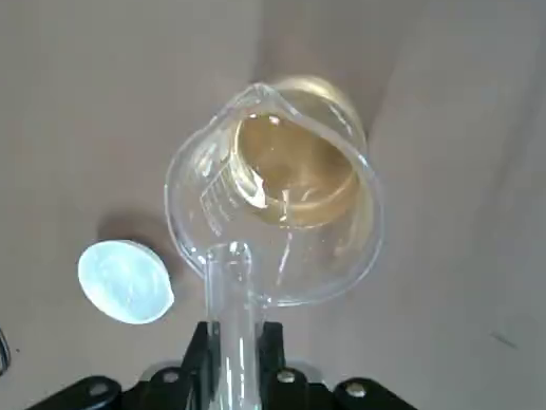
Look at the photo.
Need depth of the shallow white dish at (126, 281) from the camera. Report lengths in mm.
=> ~273mm
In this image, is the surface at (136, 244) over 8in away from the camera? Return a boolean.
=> true
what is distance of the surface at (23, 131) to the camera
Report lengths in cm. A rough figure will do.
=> ~26cm
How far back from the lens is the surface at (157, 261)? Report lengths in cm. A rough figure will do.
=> ~26cm
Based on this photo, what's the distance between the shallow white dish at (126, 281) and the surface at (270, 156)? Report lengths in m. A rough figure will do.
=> ~0.14m
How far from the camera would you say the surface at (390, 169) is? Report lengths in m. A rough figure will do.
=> ~0.23m
